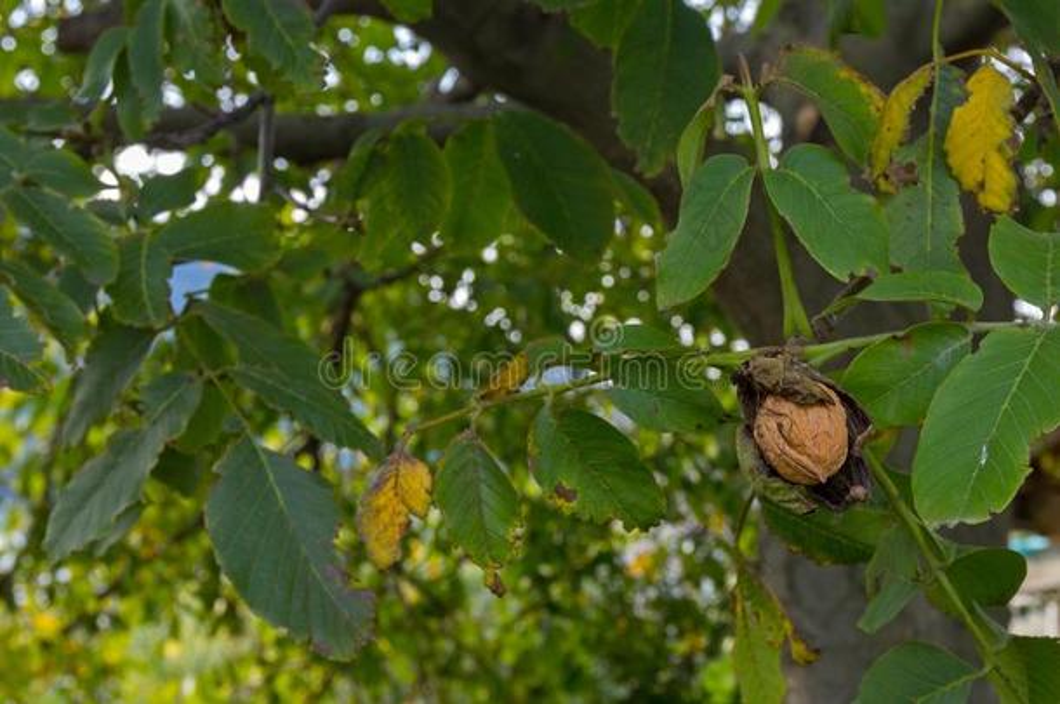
Width-wise, the yellow leaf near (984, 141) comes in at 2 cm.
distance from the yellow leaf near (984, 141) to the cracked walnut shell near (803, 437) is roughly 17 cm
Measured along its longest side, the leaf stem near (775, 225) is about 9 cm.
The span of the yellow leaf near (984, 141) along its longest direction is 5 cm.
Between the walnut in husk near (800, 433) and the green leaf near (285, 550), the one that comes first in depth is the walnut in husk.
